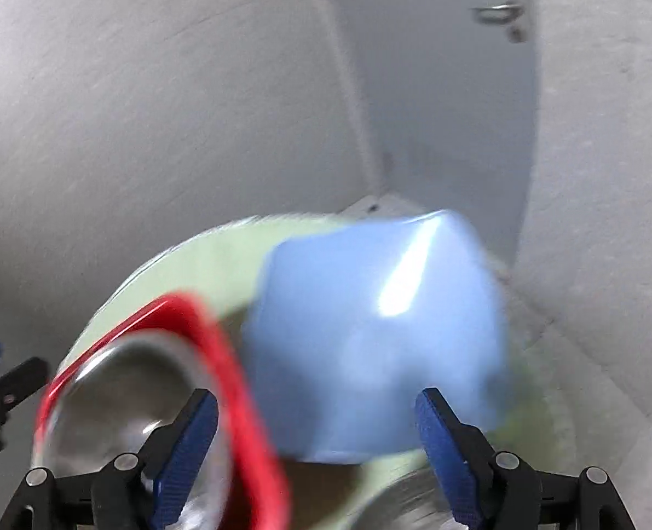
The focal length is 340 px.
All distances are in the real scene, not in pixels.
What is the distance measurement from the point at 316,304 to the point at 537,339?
1137mm

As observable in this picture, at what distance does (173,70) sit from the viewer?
0.997m

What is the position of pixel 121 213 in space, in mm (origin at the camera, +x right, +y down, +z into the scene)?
(-810, -229, 1169)

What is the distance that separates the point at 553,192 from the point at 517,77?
341 mm

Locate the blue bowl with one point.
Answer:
[376,339]

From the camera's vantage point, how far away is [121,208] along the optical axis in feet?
3.817

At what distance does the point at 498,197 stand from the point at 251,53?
1.073 m

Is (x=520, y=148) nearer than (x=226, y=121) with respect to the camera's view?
Yes

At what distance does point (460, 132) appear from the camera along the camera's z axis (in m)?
1.085

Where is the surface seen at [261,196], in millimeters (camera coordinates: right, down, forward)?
(-292, -318, 1526)

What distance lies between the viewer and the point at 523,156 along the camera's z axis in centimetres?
88.9

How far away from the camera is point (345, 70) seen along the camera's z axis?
1.342m

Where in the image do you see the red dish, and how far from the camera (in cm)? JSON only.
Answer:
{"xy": [244, 416], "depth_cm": 17.1}

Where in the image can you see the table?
(190,268)

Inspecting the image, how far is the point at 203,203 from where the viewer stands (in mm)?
1377

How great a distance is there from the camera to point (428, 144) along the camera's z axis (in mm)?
1291

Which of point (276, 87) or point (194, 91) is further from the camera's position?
point (276, 87)

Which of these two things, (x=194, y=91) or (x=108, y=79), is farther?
(x=194, y=91)

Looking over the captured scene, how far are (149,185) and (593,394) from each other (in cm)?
183.3

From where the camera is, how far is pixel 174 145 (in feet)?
3.822
